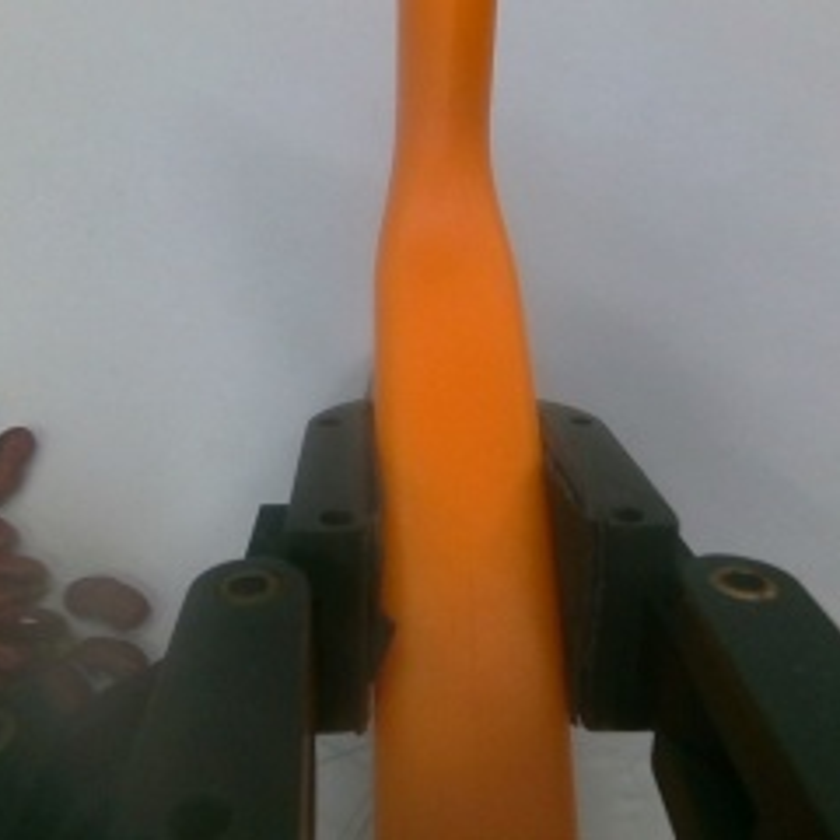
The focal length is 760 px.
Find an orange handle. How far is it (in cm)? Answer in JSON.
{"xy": [470, 687], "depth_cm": 7.5}
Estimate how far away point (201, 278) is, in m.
0.188
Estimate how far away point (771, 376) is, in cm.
17.6
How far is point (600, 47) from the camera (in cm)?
22.1
